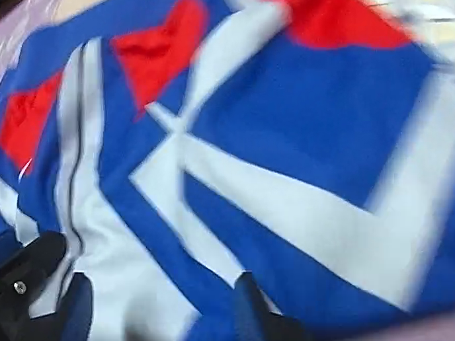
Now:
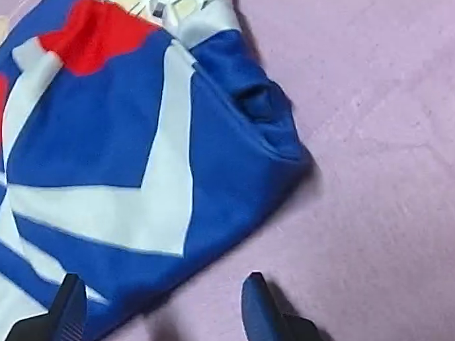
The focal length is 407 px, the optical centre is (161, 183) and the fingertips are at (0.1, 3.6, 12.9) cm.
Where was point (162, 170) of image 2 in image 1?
[406, 203]
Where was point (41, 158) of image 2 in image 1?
[242, 120]
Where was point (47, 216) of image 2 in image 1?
[238, 193]
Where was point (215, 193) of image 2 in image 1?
out of view
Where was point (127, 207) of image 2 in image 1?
[349, 226]
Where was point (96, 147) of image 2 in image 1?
[318, 139]
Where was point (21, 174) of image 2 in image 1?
[212, 128]
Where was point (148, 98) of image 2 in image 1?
[394, 114]
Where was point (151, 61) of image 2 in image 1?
[405, 73]
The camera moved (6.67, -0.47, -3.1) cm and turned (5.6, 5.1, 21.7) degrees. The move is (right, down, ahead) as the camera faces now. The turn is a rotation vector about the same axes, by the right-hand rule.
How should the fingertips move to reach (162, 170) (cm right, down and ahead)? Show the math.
Same point in image 1: (406, 203)
Lens distortion: too large to triangulate
Depth by eye ≈ 15.4 cm
Right of the camera = (x - centre x) * depth / focal length = (162 - 161) * 15.4 / 407 = 0.0 cm
Down from the camera = (y - centre y) * depth / focal length = (170 - 183) * 15.4 / 407 = -0.5 cm
Offset = (right, down, depth) - fingertips = (0.0, -0.5, 15.4) - (0.1, 3.6, 12.9) = (-0.1, -4.1, 2.5) cm
Between the fingers? no
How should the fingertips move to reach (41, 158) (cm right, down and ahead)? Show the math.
Same point in image 1: (242, 120)
Lens distortion: small
Without the rotation = (242, 120) rotated by (-5.6, -5.1, -21.7) degrees = (184, 142)
Disparity in x = 184 - 41 = 143 px
Pixels from centre = 184 - 161 = 23 px
Depth = (focal length * move right - pixels from centre * move ahead) / disparity = (407 * 6.67 - 23 * (-3.1)) / 143 = (2714.69 - (-71.3)) / 143 = 2785.99 / 143 = 19.5 cm
Right of the camera ≈ -5.9 cm
Down from the camera ≈ -1.2 cm
Offset = (right, down, depth) - fingertips = (-5.9, -1.2, 19.5) - (0.1, 3.6, 12.9) = (-6.0, -4.8, 6.6) cm
Between the fingers? no
